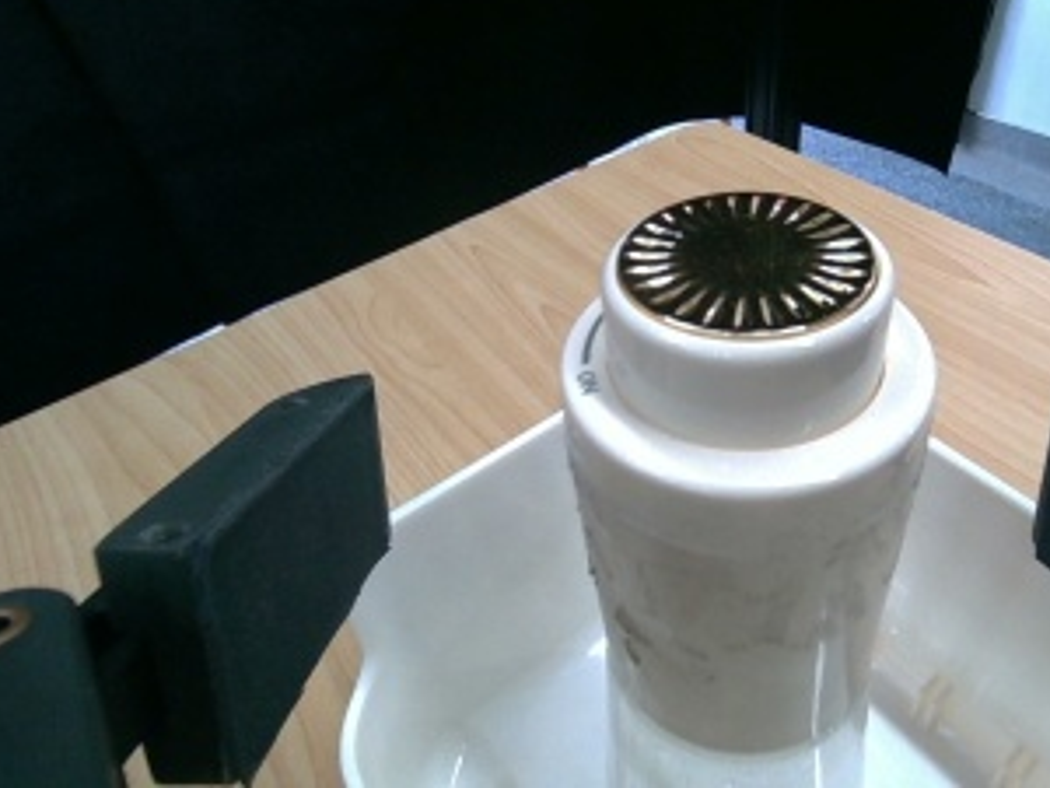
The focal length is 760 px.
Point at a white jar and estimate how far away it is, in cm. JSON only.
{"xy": [743, 488], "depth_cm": 7.7}
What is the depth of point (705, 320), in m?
0.075
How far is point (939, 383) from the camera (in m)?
0.318
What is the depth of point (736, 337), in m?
0.073
